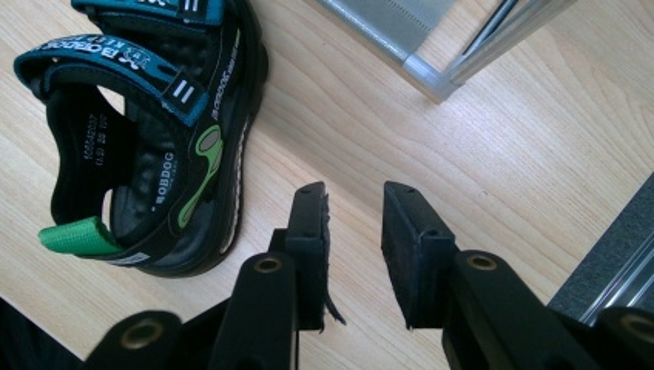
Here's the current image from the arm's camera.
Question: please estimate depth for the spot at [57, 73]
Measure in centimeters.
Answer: 13.0 cm

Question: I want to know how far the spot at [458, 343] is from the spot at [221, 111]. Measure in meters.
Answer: 0.153 m

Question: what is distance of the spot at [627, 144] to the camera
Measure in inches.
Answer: 8.5 in

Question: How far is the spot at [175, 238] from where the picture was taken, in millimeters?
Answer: 150 mm

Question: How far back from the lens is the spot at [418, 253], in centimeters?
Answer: 7.3 cm

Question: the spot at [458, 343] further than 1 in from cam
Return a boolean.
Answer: true

